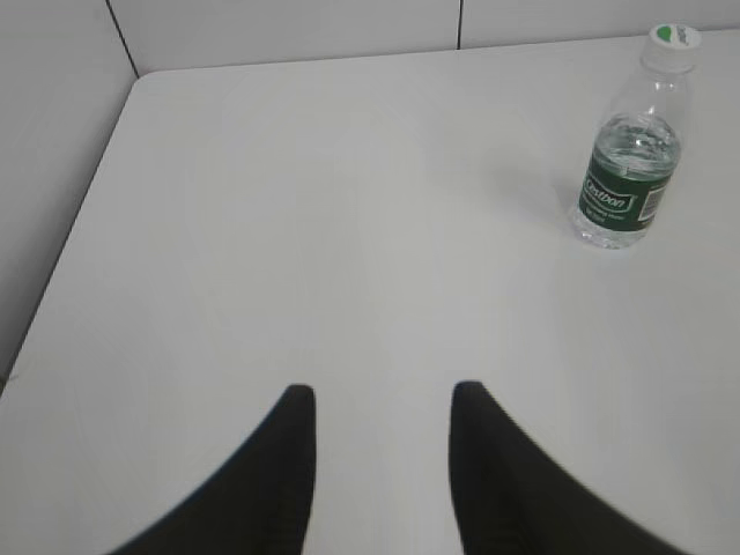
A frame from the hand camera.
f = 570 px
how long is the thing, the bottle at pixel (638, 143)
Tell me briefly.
166 mm, roughly.
